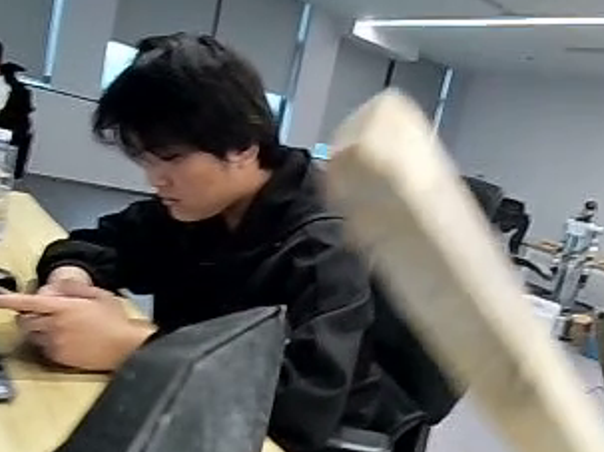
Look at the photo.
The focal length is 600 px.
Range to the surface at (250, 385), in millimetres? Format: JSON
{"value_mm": 88}

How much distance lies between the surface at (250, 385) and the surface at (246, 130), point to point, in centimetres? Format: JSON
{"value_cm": 87}

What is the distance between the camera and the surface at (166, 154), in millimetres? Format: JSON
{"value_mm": 933}

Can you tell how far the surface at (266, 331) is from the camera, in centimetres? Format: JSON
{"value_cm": 9}

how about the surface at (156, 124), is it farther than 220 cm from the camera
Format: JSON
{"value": false}

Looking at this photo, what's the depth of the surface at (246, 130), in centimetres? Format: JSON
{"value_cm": 94}

